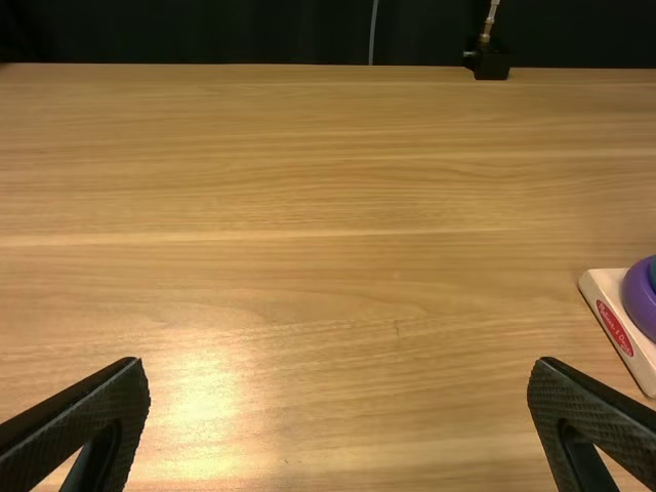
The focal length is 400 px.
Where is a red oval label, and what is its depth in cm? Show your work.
Position in the image: (616, 330)
Edges: (597, 303), (633, 353)
Size in the image = sqrt((633 - 597)^2 + (353 - 303)^2) = 62 px
Actual size ≈ 3.7 cm
Depth = focal length * actual size / size in the image = 400 * 3.7 / 62 = 23.9 cm
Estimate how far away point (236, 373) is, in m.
0.223
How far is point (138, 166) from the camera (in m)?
0.367
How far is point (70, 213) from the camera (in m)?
0.316
